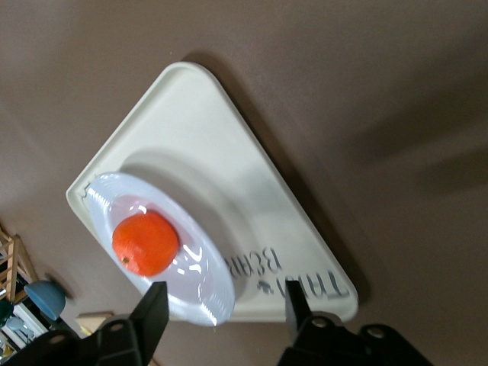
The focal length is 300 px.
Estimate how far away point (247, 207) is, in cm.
27.4
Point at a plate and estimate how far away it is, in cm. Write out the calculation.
Pixel: (194, 277)
Edge pixels: (95, 177), (227, 320)
Span in pixels = sqrt((227 - 95)**2 + (320 - 177)**2) = 195 px
Actual span ~ 22.5 cm
Distance = focal length * actual span / span in pixels = 300 * 22.5 / 195 = 34.6 cm
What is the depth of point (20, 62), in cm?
35.5
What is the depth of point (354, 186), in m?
0.211
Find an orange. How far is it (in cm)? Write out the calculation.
Pixel: (145, 239)
Edge pixels: (127, 218), (165, 269)
Span in pixels = sqrt((165 - 127)**2 + (269 - 218)**2) = 64 px
Actual span ~ 7.2 cm
Distance = focal length * actual span / span in pixels = 300 * 7.2 / 64 = 33.8 cm
